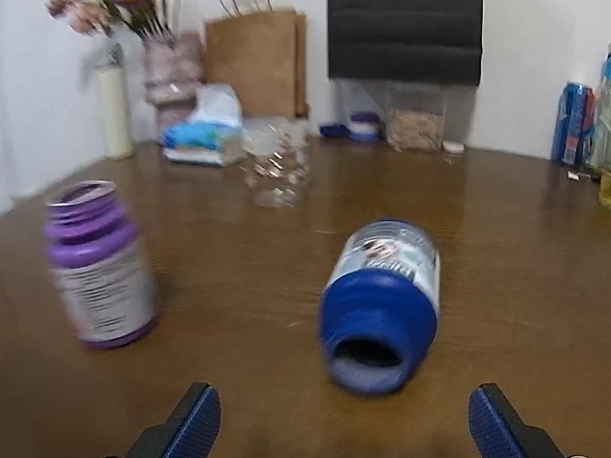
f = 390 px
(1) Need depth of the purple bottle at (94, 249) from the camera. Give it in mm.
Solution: Looking through the camera, the purple bottle at (94, 249) is about 193 millimeters away.
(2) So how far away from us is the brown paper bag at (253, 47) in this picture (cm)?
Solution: From where the picture was taken, the brown paper bag at (253, 47) is about 63.7 centimeters away.
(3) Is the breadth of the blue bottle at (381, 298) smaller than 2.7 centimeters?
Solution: nope
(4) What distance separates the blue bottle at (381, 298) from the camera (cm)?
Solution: The blue bottle at (381, 298) is at a depth of 18.5 centimeters.
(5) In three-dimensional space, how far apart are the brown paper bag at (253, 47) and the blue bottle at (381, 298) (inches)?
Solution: The blue bottle at (381, 298) lies at a distance from the brown paper bag at (253, 47) of about 26.3 inches.
